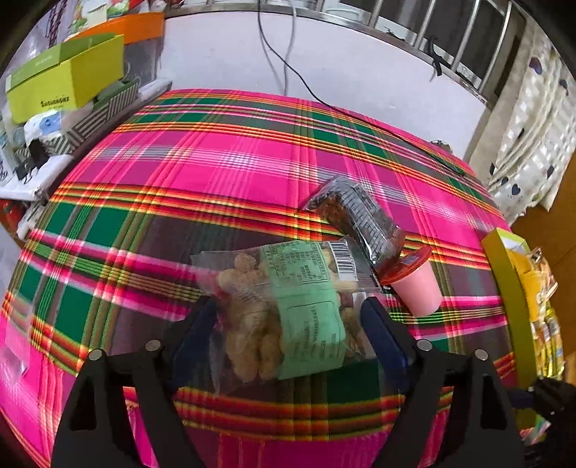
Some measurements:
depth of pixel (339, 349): 9.8 centimeters
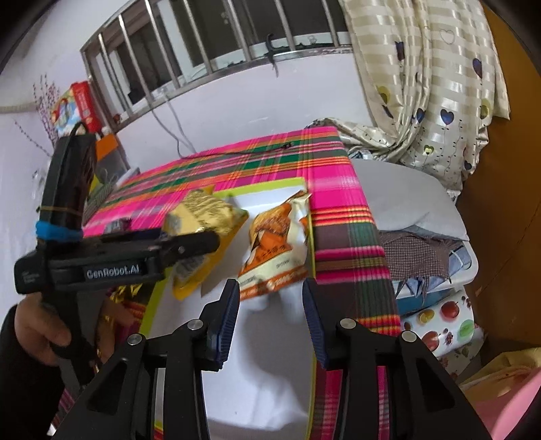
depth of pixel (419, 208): 46.1 centimeters
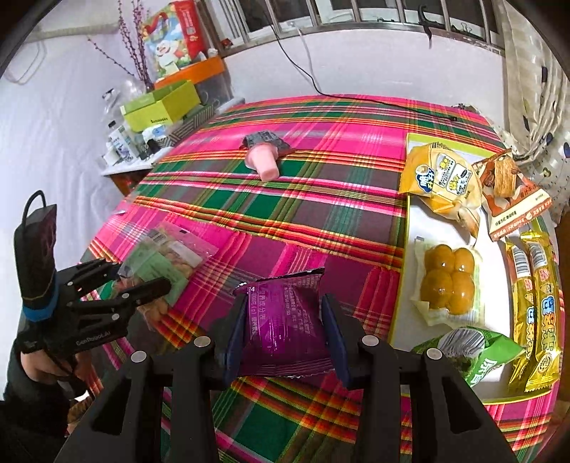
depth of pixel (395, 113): 34.5 centimeters
